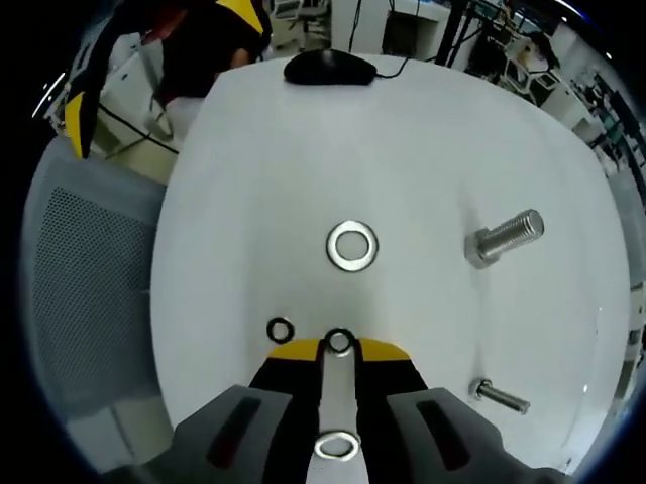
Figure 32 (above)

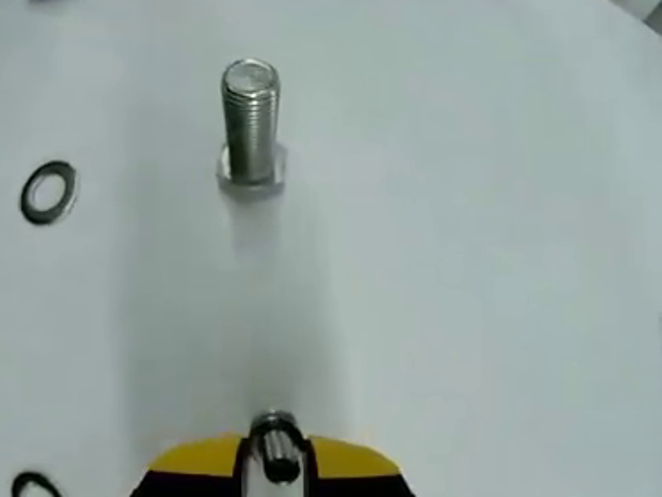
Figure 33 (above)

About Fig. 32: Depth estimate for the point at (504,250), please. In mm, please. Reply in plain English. From where the picture was taken, the point at (504,250) is about 108 mm away.
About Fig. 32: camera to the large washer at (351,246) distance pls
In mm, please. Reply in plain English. The camera's distance to the large washer at (351,246) comes out to 143 mm.
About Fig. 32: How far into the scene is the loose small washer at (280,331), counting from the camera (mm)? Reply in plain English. The camera is separated from the loose small washer at (280,331) by 129 mm.
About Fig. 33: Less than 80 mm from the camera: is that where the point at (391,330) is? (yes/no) no
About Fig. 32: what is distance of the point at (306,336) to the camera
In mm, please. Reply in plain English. Along the camera's viewing axis, the point at (306,336) is 128 mm out.
